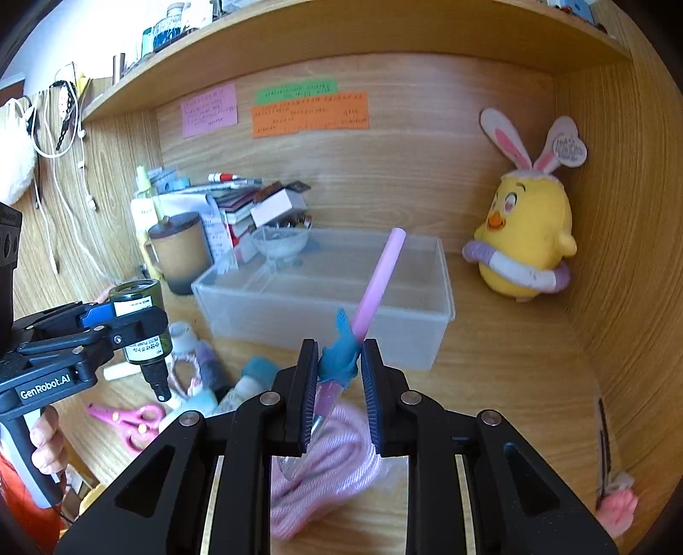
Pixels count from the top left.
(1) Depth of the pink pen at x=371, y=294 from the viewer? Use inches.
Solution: 5.1 in.
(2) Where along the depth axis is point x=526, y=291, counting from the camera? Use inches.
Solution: 10.5 in.
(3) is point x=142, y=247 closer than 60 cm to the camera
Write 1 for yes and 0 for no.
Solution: 1
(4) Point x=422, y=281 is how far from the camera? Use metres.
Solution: 0.351 m.
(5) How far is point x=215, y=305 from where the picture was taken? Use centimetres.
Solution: 25.9 cm.
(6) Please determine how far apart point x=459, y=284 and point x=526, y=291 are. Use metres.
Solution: 0.106 m.
